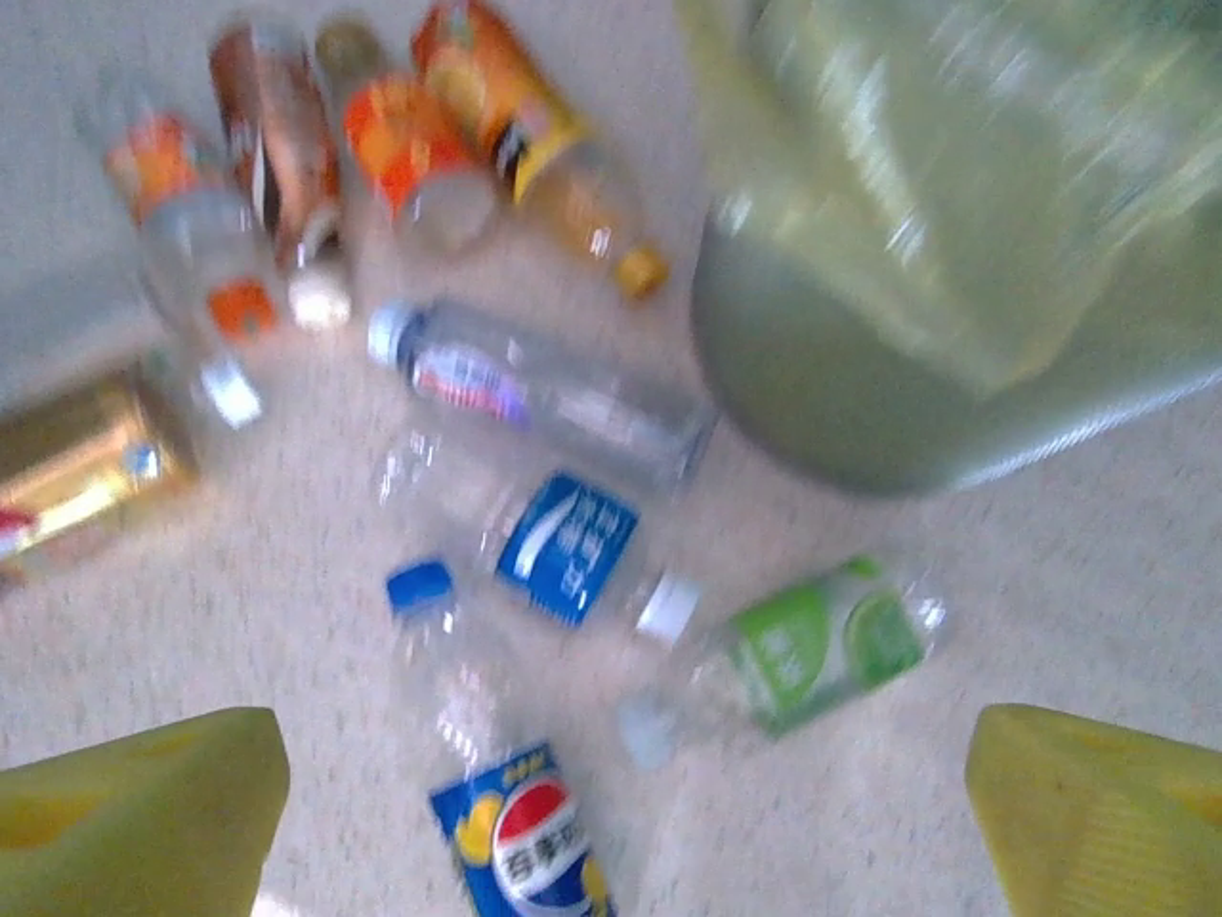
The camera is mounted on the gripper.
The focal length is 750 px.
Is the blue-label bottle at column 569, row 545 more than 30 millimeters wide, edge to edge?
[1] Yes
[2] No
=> [1]
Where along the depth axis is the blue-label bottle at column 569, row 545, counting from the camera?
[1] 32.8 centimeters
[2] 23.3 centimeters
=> [1]
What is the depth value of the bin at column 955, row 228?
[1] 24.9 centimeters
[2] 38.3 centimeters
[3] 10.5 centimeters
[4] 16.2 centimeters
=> [4]
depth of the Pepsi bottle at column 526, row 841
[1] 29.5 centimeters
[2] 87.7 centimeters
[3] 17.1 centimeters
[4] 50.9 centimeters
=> [1]
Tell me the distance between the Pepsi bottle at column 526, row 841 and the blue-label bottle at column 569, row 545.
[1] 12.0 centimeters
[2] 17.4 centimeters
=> [1]
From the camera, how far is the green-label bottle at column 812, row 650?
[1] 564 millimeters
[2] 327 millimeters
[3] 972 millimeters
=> [2]
